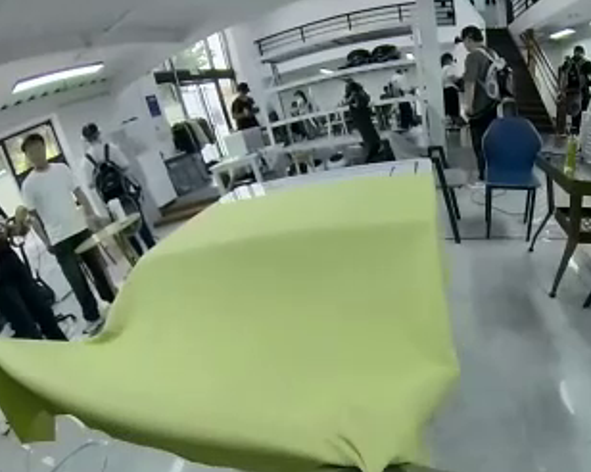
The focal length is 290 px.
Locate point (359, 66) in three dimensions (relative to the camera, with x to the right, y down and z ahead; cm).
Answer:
(75.2, -233.9, 386.9)

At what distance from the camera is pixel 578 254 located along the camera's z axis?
1.624 metres

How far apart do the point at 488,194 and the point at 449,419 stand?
1.820 m

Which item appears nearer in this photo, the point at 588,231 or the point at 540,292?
the point at 588,231

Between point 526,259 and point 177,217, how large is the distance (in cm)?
612.2

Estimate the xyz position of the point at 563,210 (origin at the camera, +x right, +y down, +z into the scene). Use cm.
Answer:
(180.2, -30.7, 154.0)

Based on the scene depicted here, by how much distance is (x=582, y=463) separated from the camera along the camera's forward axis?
0.514m

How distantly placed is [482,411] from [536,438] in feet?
0.857

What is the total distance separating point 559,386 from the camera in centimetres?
84.1

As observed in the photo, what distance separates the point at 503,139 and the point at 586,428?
2.328 m

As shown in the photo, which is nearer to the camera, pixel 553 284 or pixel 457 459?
pixel 457 459

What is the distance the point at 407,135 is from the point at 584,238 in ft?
10.064

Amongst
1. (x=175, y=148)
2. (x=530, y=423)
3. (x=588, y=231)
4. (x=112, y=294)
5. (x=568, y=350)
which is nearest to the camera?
(x=530, y=423)

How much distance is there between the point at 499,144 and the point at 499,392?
213.4 centimetres

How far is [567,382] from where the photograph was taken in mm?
838

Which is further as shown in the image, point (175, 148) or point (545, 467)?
point (175, 148)

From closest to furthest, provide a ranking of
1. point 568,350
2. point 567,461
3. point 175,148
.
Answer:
point 567,461, point 568,350, point 175,148

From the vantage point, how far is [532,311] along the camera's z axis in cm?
130.6

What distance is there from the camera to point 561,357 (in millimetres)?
966

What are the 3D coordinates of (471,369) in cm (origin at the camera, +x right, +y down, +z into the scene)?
(83.6, 61.9, 112.7)

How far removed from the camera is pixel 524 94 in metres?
5.885

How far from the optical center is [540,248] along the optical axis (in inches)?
72.15

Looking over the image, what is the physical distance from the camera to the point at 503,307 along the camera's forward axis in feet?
4.655
